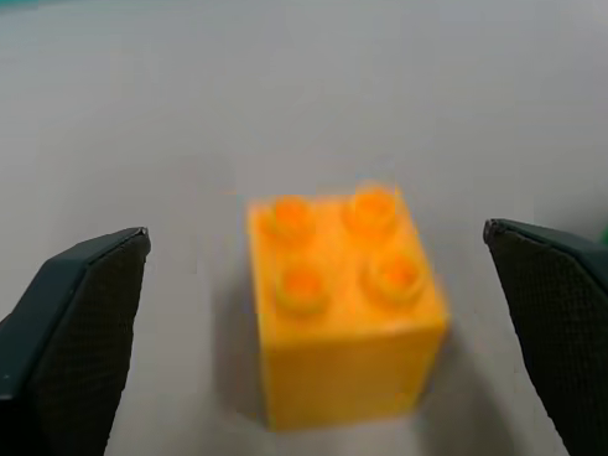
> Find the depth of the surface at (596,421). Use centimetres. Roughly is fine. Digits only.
7
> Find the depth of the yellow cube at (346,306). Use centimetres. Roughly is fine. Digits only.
9
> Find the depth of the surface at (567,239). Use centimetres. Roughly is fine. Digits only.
8
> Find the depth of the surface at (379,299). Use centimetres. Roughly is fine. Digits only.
9
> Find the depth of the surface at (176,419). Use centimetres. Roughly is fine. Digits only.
10
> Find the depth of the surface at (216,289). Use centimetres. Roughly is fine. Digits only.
12
